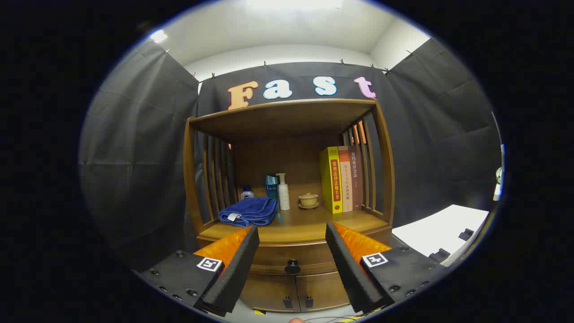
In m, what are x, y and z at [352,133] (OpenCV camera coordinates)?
(0.274, -0.173, 0.596)

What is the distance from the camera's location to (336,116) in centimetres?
50.8

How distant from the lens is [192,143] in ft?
1.30

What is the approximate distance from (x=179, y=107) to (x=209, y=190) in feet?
2.91

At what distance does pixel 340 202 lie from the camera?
53.7 centimetres

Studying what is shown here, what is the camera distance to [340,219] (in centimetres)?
45.2

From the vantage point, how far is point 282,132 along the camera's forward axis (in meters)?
0.68

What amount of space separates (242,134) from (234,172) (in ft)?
0.80

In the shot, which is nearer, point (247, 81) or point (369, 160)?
point (369, 160)

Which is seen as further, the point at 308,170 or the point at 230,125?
the point at 308,170

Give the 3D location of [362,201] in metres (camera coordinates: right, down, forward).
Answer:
(0.289, 0.156, 0.528)

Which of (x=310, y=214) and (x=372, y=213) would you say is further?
(x=310, y=214)

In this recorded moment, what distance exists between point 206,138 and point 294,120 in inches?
14.20

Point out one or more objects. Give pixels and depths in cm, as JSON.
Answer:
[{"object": "countertop", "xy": [309, 222], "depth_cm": 46.6}, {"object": "black knob", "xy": [292, 267], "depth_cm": 30.7}, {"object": "wooden cabinet", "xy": [290, 178], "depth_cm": 77.7}, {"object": "lidded cup", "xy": [308, 200], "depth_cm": 65.6}]

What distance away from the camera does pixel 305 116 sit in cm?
50.3

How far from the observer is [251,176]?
785mm

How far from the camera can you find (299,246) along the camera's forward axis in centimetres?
31.7

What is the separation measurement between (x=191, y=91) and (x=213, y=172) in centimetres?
102.4
